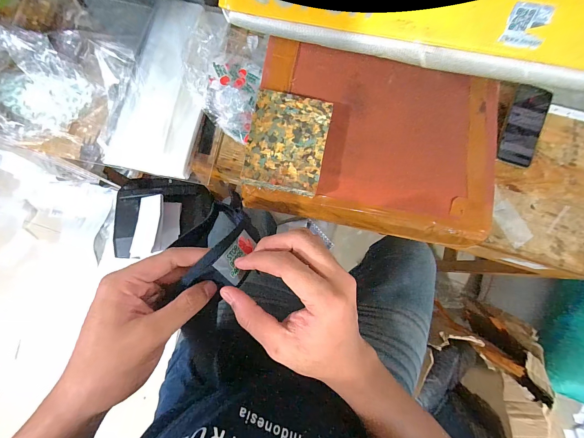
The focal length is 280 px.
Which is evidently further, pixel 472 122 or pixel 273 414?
pixel 472 122

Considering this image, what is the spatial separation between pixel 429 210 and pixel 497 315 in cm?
70.9

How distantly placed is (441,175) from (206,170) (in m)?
0.408

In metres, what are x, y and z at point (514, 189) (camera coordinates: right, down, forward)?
(0.475, -0.064, 0.596)

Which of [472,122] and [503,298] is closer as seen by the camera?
[472,122]

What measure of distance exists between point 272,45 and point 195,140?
212 millimetres

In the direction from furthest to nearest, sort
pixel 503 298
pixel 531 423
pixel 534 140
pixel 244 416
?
pixel 503 298, pixel 531 423, pixel 534 140, pixel 244 416

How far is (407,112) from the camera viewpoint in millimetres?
450

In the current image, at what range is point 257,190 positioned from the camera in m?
0.402

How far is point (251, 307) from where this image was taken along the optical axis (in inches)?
9.26

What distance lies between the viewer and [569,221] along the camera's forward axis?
57.7 centimetres

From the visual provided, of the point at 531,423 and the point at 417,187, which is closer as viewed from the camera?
the point at 417,187

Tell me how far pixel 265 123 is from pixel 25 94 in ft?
1.579

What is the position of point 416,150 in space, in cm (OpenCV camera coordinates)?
(19.9, -11.0, 44.5)

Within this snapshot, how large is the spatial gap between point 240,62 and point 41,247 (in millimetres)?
1260

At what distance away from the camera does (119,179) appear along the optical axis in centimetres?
89.0

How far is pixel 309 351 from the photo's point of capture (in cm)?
22.5

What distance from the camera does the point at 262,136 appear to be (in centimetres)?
38.9

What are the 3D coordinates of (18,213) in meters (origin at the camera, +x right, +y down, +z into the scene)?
(-1.175, -0.023, 1.199)

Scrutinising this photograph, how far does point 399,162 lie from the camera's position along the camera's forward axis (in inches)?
17.29

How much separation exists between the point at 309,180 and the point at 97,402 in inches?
12.11

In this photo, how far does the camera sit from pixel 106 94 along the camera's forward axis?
516mm

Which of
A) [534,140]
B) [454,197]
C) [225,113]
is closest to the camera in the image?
[454,197]
